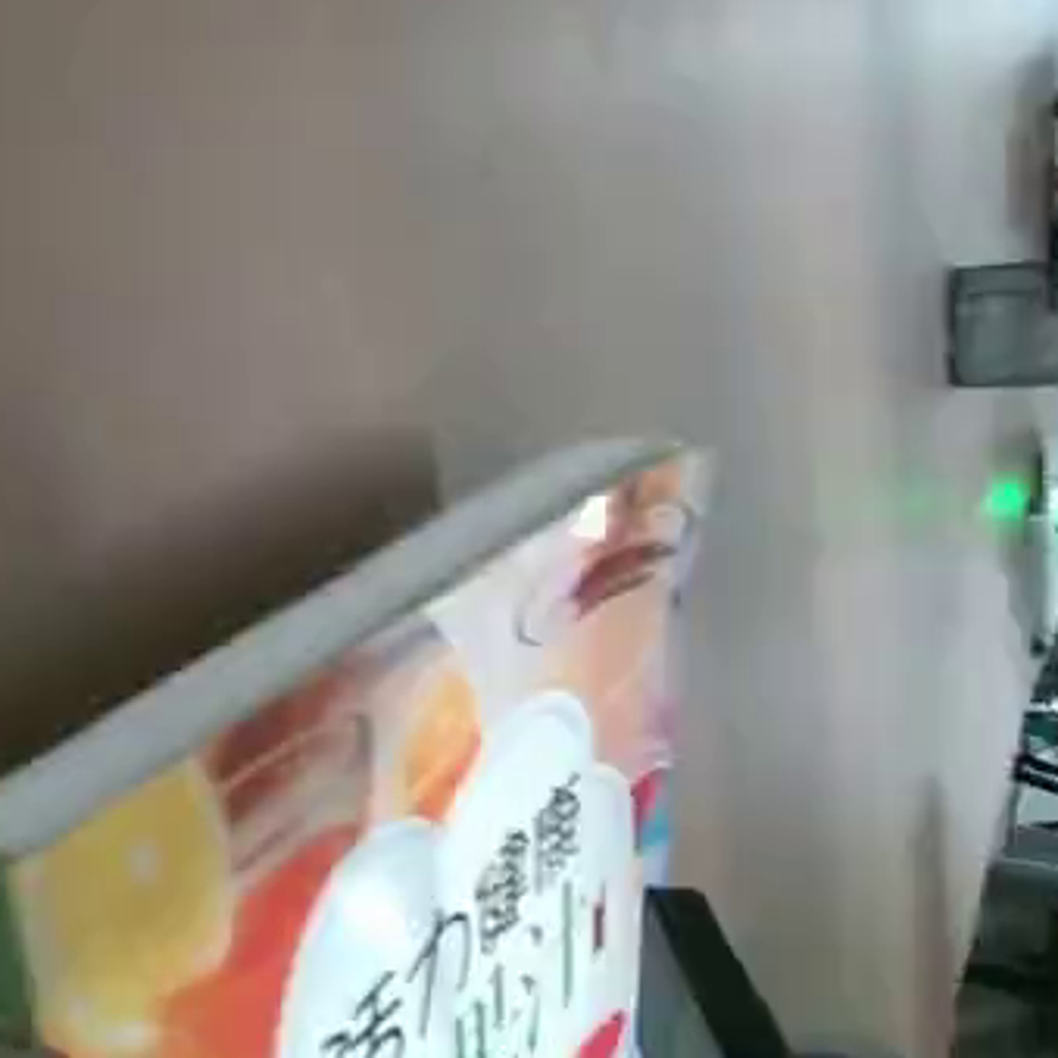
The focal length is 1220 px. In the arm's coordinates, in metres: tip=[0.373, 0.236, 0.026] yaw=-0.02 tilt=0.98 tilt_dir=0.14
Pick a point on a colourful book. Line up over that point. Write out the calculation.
Colourful book: pixel (298, 931)
Where the gripper would land: (279, 902)
Error right in the picture ~ 0.005 m
Error up in the picture ~ -0.006 m
Picture right, in the arm's axes = (cos(yaw), sin(yaw)) = (cos(-0.02), sin(-0.02)) = (1.000, -0.020)
Picture up, in the arm's axes = (-sin(yaw), cos(yaw)) = (0.020, 1.000)
Move = error right * picture right + error up * picture up = 0.005 * (1.000, -0.020) + (-0.006) * (0.020, 1.000) = (0.005, -0.006) m
Target = tip + move = (0.373, 0.236) + (0.005, -0.006) = (0.378, 0.230) m
Length of the move = sqrt(0.005**2 + (-0.006)**2) = 0.008 m
Lined up before the move (within 0.02 m)? 0.008 < 0.02, so yes
